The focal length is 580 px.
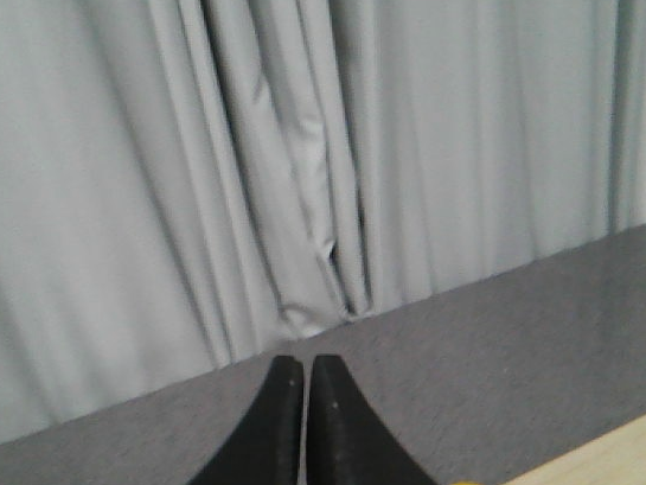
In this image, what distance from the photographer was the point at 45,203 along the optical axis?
2.011ft

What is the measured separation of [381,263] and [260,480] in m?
0.737

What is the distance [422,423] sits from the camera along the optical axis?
25.63 inches

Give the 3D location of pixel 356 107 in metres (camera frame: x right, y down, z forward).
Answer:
(0.041, -0.168, 0.726)

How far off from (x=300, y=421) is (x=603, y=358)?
2.389 feet

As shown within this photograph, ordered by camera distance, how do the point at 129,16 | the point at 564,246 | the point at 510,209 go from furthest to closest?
the point at 564,246 → the point at 510,209 → the point at 129,16

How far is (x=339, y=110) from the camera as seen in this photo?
688 mm

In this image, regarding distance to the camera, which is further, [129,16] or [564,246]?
[564,246]

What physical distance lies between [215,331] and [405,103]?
0.392m

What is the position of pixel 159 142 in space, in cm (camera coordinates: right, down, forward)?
(-18.3, -11.1, 64.9)

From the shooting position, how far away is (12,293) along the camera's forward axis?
24.97 inches

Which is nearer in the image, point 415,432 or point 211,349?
point 415,432

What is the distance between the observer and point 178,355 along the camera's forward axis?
0.729 m

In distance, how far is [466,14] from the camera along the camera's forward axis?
742mm

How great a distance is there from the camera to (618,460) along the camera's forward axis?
55.6 cm

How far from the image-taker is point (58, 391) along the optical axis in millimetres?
690

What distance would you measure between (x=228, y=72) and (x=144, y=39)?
0.298 ft

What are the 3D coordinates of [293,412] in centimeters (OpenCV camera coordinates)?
(-0.4, 2.5, 8.9)

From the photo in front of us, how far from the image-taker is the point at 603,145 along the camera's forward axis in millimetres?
915

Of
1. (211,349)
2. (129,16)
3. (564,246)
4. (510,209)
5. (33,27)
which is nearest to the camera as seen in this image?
(33,27)

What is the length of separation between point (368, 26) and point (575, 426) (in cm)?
49.3

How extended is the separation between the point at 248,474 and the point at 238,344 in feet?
2.300

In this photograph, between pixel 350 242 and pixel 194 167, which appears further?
pixel 350 242
